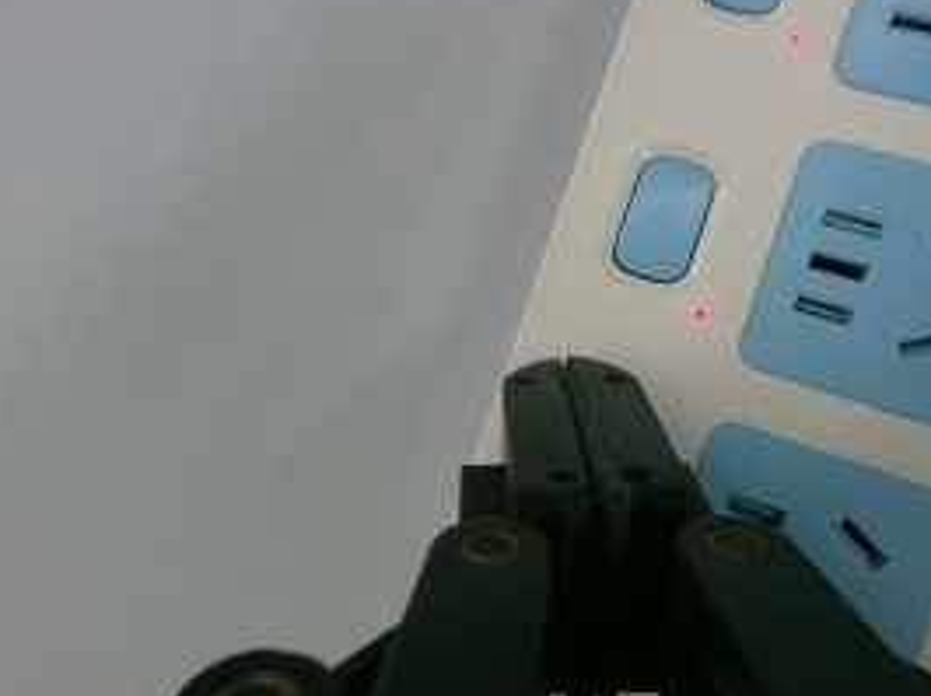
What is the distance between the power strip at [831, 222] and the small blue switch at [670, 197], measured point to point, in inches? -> 1
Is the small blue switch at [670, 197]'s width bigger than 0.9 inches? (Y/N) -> N
